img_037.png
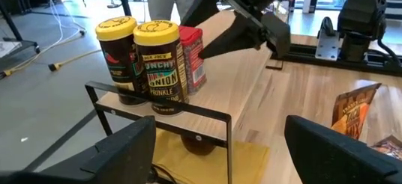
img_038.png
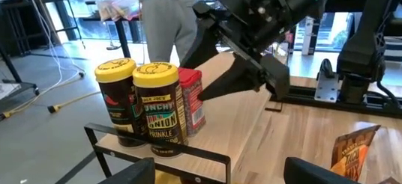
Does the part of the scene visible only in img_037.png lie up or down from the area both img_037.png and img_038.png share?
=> Down
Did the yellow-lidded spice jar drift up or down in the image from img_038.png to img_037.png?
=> Up
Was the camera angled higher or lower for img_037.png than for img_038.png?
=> Lower
